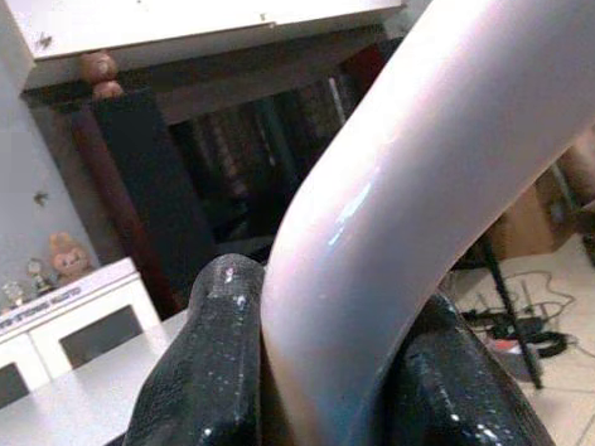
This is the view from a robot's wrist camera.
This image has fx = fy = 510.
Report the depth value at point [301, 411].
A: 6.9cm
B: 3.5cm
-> A
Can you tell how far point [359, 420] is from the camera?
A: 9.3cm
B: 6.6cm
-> B
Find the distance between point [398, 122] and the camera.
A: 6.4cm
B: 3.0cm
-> A
